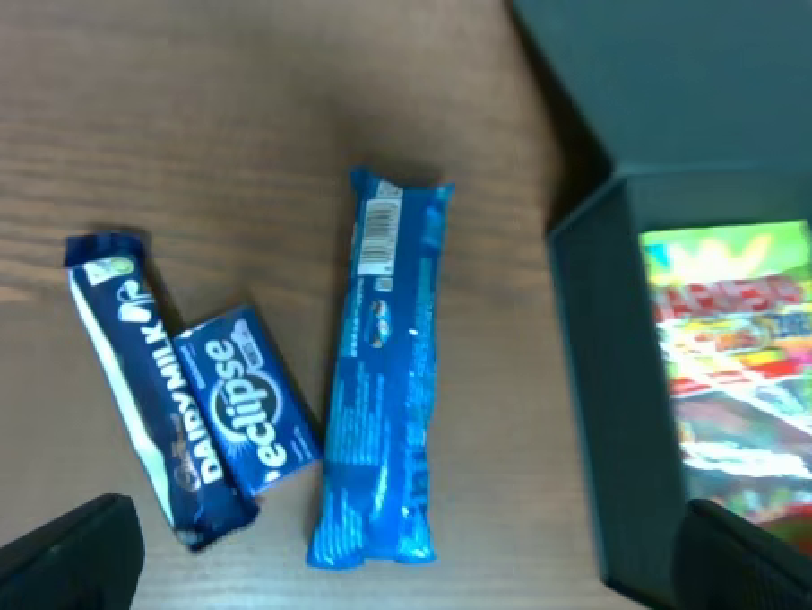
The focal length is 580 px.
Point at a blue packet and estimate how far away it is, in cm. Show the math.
Pixel: (375, 474)
Opposite edges: (371, 557), (414, 190)
Apparent size = √((414 − 371)² + (557 − 190)²) = 370 px
Actual size ≈ 16.2 cm
Distance = focal length × actual size ÷ apparent size = 580 × 16.2 ÷ 370 = 25.4 cm
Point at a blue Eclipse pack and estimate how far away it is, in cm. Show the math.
Pixel: (251, 406)
Opposite edges: (209, 322), (286, 476)
Apparent size = √((286 − 209)² + (476 − 322)²) = 172 px
Actual size ≈ 7.6 cm
Distance = focal length × actual size ÷ apparent size = 580 × 7.6 ÷ 172 = 25.6 cm
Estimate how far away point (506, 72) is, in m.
0.34
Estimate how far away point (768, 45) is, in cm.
32.2
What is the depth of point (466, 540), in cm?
28.3
